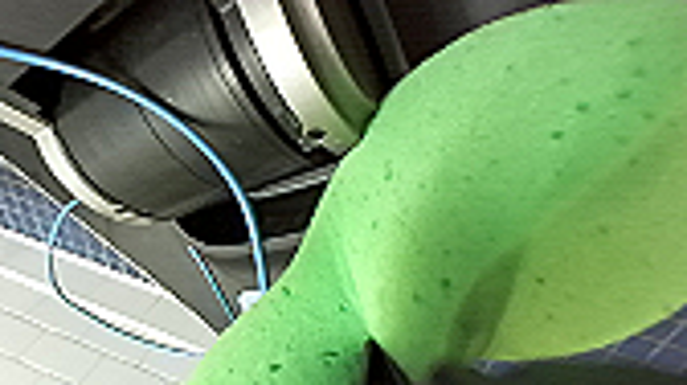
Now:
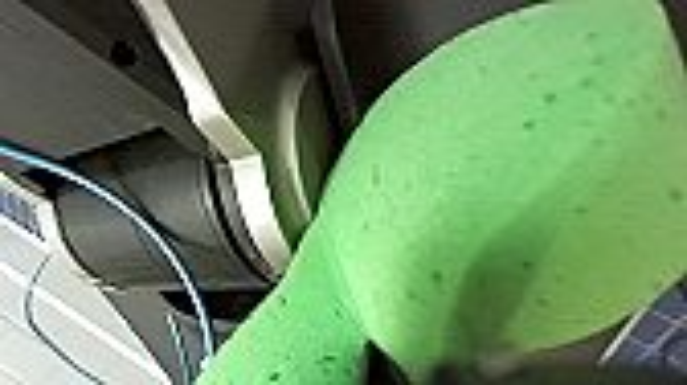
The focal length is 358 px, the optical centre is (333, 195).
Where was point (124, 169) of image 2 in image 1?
[121, 56]
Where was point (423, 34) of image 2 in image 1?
out of view
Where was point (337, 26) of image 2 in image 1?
out of view
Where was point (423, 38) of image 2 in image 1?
out of view
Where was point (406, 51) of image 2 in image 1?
out of view
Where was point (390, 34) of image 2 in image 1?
out of view
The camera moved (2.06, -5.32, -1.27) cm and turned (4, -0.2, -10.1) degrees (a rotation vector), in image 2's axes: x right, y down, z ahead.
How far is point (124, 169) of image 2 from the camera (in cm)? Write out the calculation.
Same point in image 1: (121, 56)
Lens distortion: small
With the camera's turn undone = (121, 56) rotated by (-4, 0.2, 10.1) degrees = (153, 51)
Disparity in y = 51 - 169 = -118 px
Pixels from centre = 51 - 195 = -144 px
Depth = (focal length × move down - pixels from centre × move ahead) / disparity = (358 × (-5.32) - (-144) × (-1.27)) / (-118) = (-1904.56 - 182.88) / (-118) = -2087.44 / (-118) = 17.7 cm
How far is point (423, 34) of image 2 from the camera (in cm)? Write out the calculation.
Same point in image 1: out of view, so can't triangulate
Estimated depth ≈ 18.7 cm
